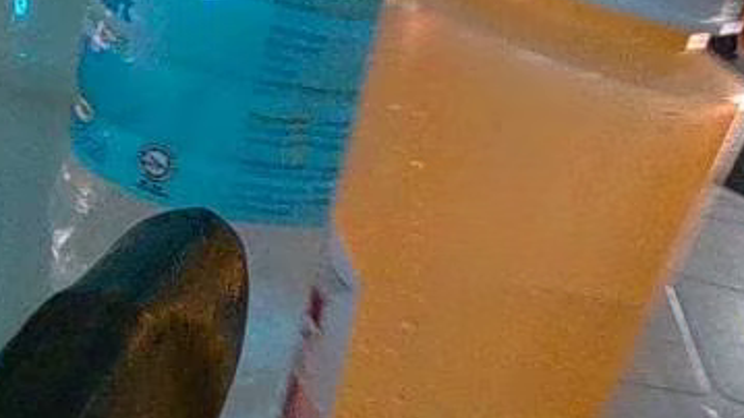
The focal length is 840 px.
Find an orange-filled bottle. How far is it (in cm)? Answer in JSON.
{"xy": [544, 137], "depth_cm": 9.6}
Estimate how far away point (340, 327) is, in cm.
11.5
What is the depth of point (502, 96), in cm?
9.7
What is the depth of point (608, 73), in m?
0.093
